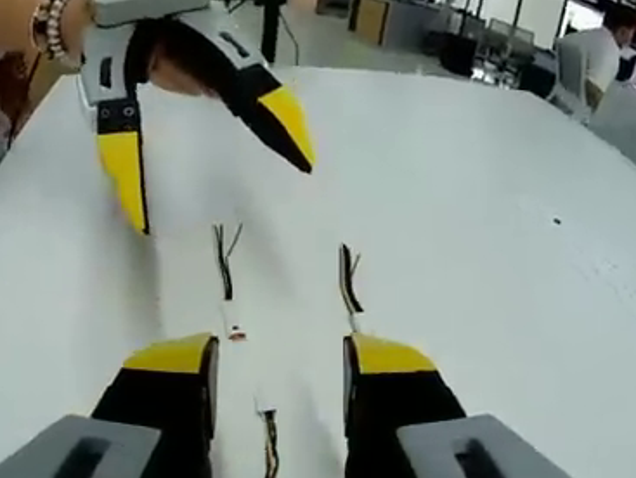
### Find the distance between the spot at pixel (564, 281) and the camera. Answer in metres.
about 0.285 m

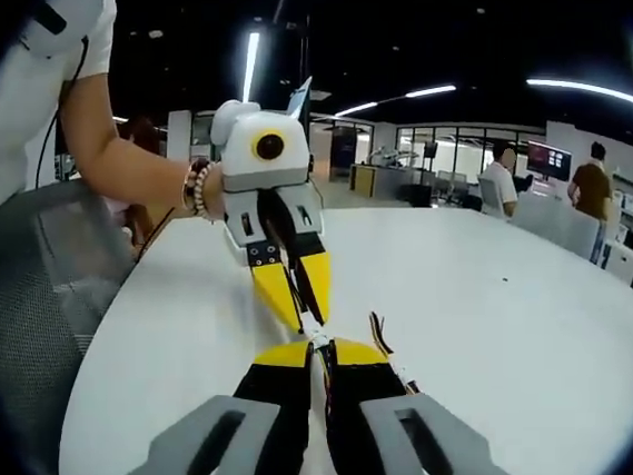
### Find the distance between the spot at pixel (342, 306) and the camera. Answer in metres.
about 0.255 m

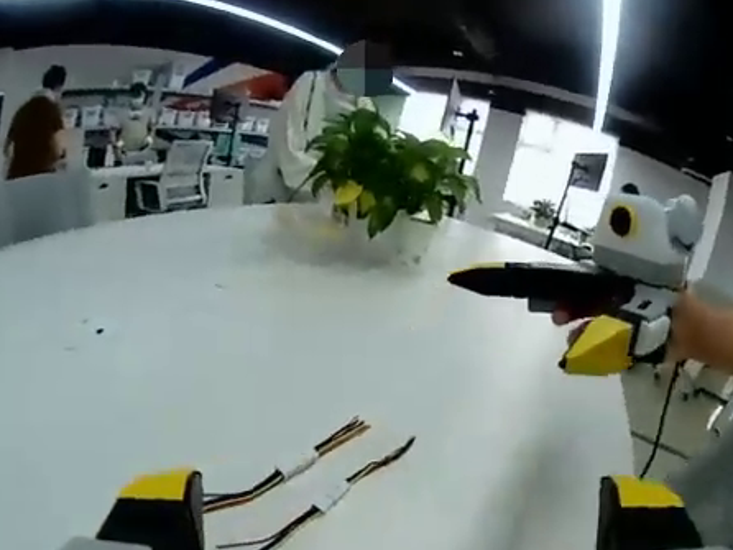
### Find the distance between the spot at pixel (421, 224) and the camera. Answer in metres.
about 0.700 m

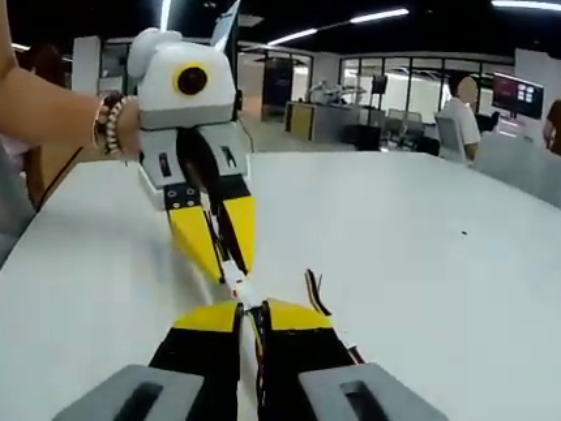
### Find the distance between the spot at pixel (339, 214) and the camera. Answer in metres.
about 0.389 m

